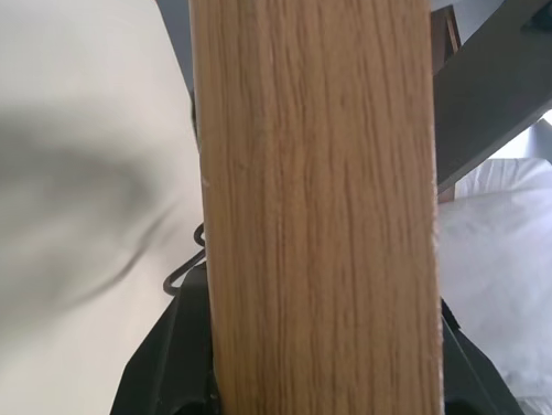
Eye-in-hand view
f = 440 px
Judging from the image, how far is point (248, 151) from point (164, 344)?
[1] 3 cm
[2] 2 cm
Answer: 1
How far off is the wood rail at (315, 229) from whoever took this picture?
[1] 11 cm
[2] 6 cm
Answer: 2
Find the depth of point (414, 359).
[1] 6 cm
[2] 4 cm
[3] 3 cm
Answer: 1
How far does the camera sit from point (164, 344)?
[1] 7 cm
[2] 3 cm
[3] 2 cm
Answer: 1
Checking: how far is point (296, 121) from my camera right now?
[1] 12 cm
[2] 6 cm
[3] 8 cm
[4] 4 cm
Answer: 2
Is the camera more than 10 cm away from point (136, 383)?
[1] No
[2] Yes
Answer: 1
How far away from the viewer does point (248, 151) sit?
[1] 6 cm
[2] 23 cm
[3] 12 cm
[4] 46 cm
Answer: 1
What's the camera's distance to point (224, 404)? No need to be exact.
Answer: 6 cm
